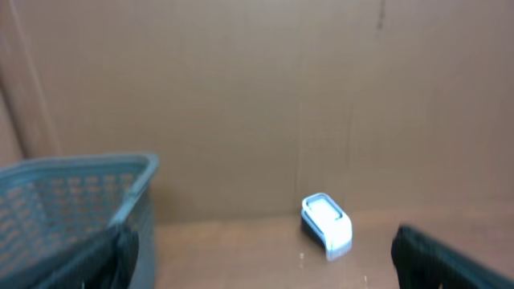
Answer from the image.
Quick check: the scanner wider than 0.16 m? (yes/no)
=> No
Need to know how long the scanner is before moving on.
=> ~0.165 m
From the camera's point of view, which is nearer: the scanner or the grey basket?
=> The grey basket
